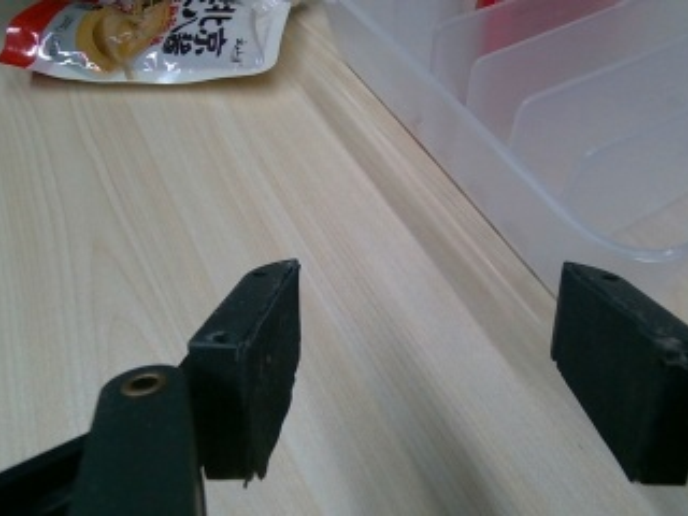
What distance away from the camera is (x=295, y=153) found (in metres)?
0.230

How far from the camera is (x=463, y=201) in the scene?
200 millimetres

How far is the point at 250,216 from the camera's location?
21.1cm

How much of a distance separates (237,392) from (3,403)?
15.4 cm

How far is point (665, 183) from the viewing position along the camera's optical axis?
0.167 metres

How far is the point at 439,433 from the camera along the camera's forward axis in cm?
14.8

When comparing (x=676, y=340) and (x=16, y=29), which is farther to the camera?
(x=16, y=29)

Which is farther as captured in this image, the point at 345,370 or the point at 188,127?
the point at 188,127

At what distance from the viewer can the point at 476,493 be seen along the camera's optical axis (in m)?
0.137

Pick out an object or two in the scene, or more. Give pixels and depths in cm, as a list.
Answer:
- spout pouch [153, 37]: 27.0 cm

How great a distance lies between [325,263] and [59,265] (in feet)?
0.379

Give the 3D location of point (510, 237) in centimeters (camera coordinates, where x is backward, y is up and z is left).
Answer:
(-17.3, 0.8, -6.3)

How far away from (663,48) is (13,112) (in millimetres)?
319

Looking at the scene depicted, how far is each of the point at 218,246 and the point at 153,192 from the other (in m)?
0.050

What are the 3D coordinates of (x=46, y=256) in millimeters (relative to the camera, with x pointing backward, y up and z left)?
(-213, 0, 128)

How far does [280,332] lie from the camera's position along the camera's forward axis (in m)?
0.084

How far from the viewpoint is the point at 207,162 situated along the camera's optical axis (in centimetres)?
23.4

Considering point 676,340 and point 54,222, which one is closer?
point 676,340
